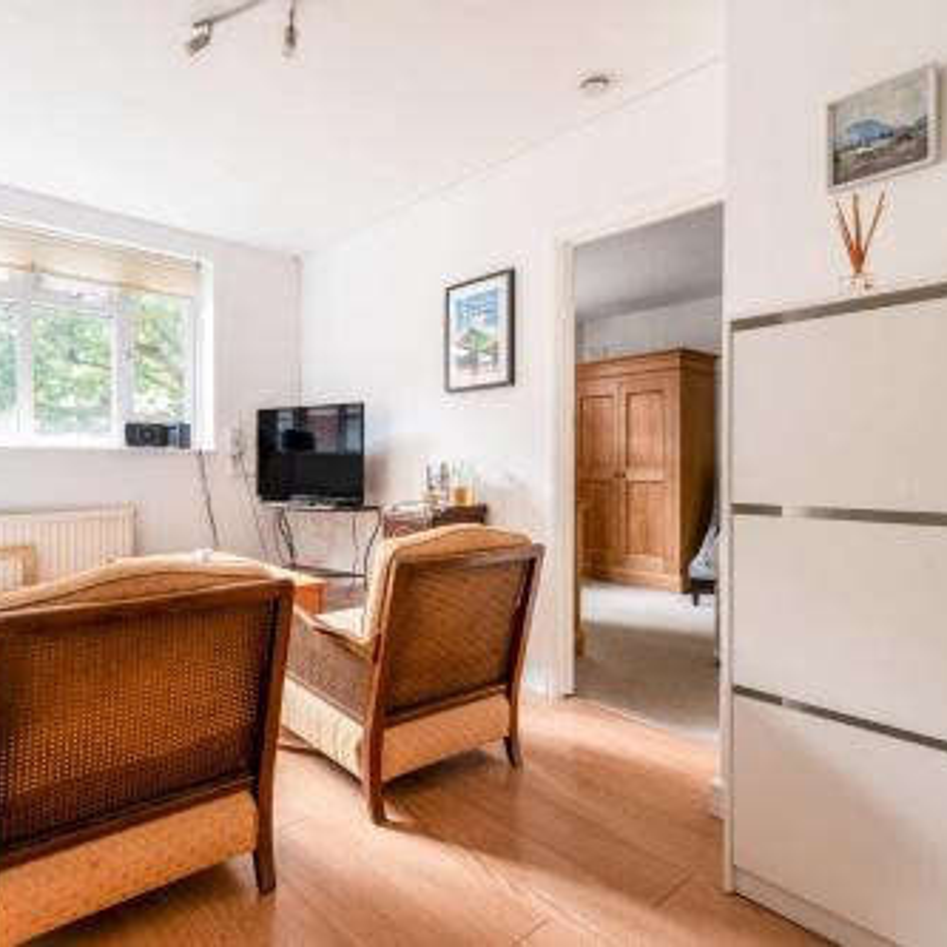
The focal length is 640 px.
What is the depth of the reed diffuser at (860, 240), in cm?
166.0
